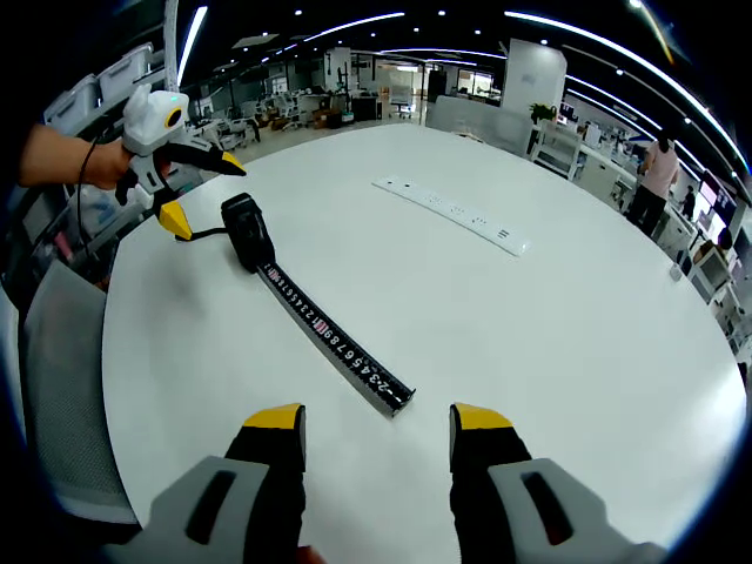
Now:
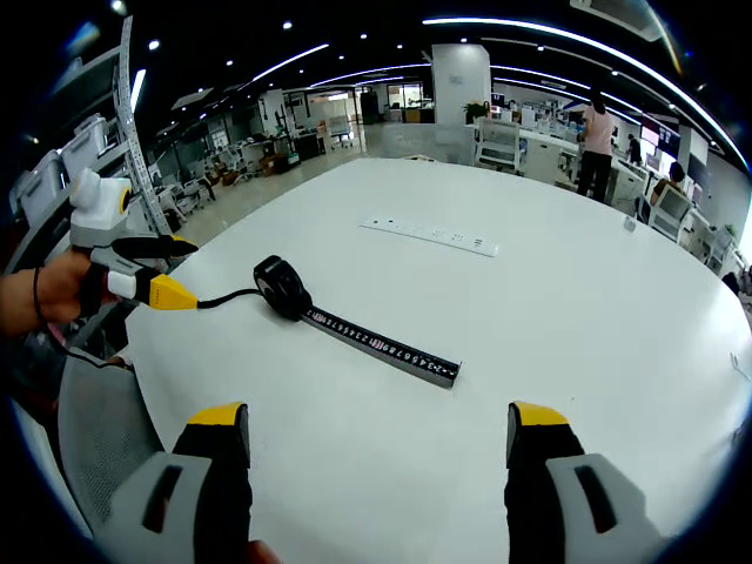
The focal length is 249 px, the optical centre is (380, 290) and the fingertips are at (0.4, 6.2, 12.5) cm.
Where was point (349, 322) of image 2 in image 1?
[299, 289]
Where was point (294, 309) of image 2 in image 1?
[251, 258]
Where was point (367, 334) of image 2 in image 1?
[313, 310]
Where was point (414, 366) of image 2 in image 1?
[352, 371]
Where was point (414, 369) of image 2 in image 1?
[350, 376]
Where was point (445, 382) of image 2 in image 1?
[386, 409]
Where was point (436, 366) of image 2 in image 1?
[381, 381]
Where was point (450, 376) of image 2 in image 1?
[394, 403]
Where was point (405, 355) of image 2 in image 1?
[348, 353]
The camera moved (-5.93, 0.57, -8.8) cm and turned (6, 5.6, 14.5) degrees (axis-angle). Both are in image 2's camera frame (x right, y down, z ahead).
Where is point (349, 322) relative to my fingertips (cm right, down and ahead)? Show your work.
Same point in image 1: (299, 289)
Lens distortion: small
With the camera's turn undone = (299, 289) rotated by (-6, -5.6, -14.5) degrees = (276, 340)
Disparity in x = 276 - 349 = -73 px
Pixels from centre = 276 - 380 = -104 px
Depth = (focal length * move right - pixels from centre * move ahead) / disparity = (249 * (-5.93) - (-104) * (-8.8)) / (-73) = (-1476.57 - 915.2) / (-73) = -2391.77 / (-73) = 32.8 cm
Right of the camera = (x - centre x) * depth / focal length = (349 - 380) * 32.8 / 249 = -4.1 cm
Down from the camera = (y - centre y) * depth / focal length = (322 - 290) * 32.8 / 249 = 4.2 cm
Offset = (right, down, depth) - fingertips = (-4.1, 4.2, 32.8) - (0.4, 6.2, 12.5) = (-4.5, -2.0, 20.3) cm
Between the fingers? no
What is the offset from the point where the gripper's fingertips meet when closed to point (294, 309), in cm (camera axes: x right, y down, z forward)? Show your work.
Same point in image 1: (251, 258)
Lens distortion: too large to triangulate
Depth: about 34.2 cm
Right of the camera: about -12.4 cm
Down from the camera: about 2.7 cm
Offset = (right, down, depth) - fingertips = (-12.4, 2.7, 34.2) - (0.4, 6.2, 12.5) = (-12.8, -3.5, 21.7) cm
Between the fingers? no
